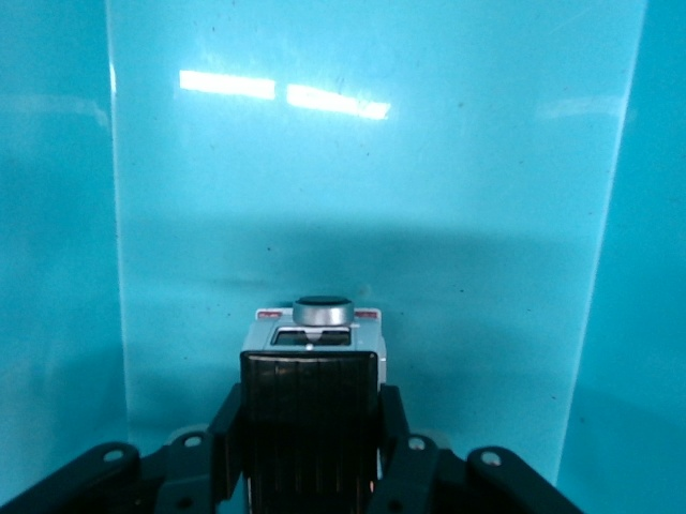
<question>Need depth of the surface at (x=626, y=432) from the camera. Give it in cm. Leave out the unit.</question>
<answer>17.1</answer>
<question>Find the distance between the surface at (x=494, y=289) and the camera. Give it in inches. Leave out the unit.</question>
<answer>7.6</answer>
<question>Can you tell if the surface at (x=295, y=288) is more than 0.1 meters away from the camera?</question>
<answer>Yes.</answer>
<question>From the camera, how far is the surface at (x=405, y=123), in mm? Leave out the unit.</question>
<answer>177</answer>
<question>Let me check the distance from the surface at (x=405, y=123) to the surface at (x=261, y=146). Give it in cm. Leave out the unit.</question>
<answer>6.2</answer>
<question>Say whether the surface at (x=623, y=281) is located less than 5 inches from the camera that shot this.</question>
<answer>No.</answer>
